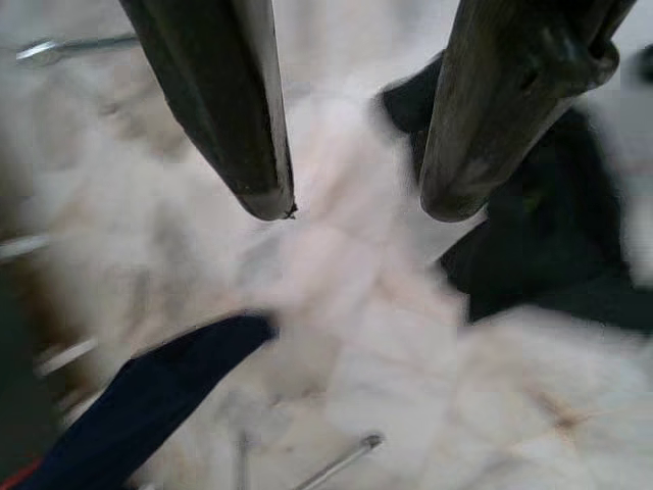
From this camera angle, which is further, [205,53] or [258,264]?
[258,264]

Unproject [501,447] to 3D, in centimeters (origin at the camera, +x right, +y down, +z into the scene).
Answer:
(39.3, 44.6, 92.1)

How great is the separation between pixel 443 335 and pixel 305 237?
0.39 metres

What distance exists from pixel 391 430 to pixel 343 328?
28.9 cm

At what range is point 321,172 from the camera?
0.93 m

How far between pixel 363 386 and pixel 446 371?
0.706 ft

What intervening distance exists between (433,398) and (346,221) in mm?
461

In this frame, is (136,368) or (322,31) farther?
(322,31)

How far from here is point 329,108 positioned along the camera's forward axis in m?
0.89

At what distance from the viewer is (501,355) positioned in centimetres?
87.0

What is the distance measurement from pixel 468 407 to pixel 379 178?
1.823 ft

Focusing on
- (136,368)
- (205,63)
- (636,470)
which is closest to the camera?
(205,63)

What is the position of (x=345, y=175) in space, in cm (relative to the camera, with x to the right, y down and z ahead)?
(3.9, -16.7, 90.6)

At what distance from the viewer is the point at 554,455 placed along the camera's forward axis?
882mm

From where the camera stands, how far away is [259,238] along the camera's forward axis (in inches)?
40.81

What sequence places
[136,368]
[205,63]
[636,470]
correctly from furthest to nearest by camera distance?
[636,470] > [136,368] > [205,63]

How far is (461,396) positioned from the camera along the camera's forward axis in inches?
36.45

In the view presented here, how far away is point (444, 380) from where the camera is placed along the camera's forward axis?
93.2cm

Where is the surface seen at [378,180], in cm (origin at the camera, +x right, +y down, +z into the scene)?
(10.8, -15.1, 88.0)

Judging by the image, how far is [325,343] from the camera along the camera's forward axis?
3.406ft

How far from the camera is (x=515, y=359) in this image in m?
0.86

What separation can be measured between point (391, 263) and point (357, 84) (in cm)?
38.8
